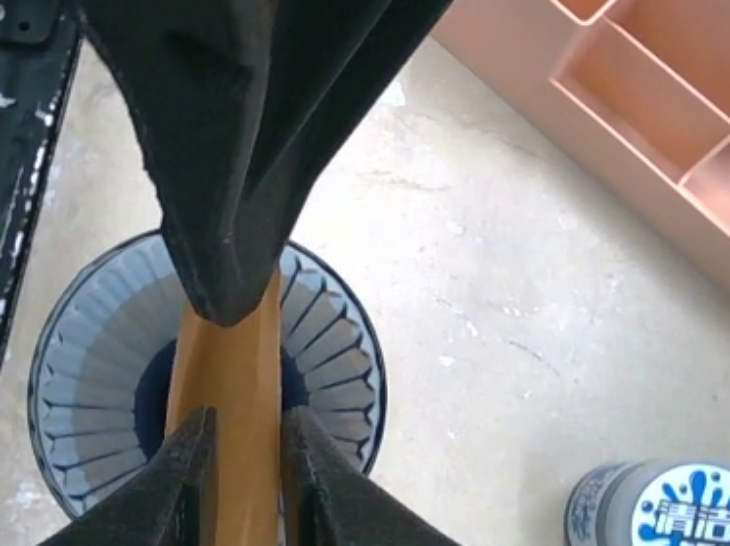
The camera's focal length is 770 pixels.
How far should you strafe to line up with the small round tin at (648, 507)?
right by 163 millimeters
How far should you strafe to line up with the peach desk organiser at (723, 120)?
right by 217 millimeters
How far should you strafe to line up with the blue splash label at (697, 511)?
right by 183 millimeters
